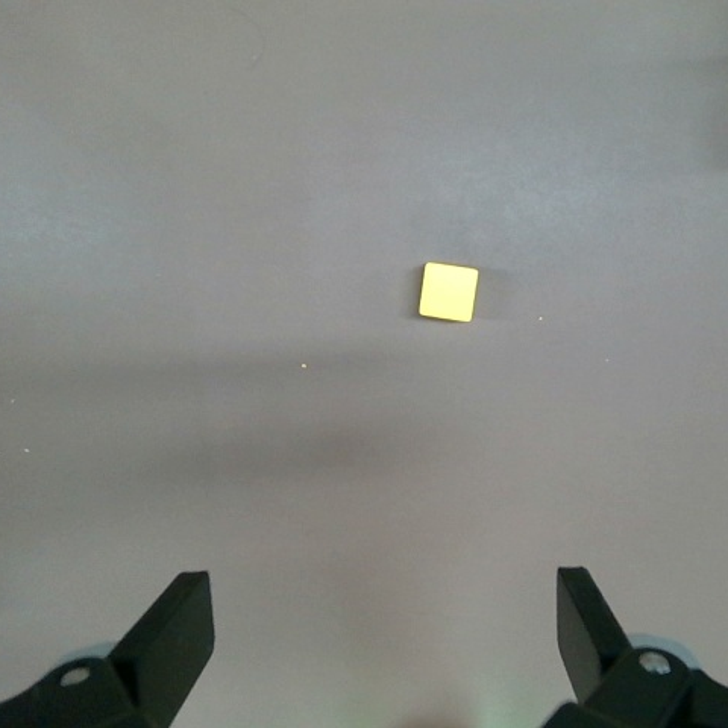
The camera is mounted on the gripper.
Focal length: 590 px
What is the two-direction offset between the gripper axis and the yellow block at pixel 448,288? Answer: 1.5 inches right / 3.4 inches up
How far ahead along the tool axis is the yellow block at pixel 448,288 from the TCP? Answer: roughly 16.0 inches
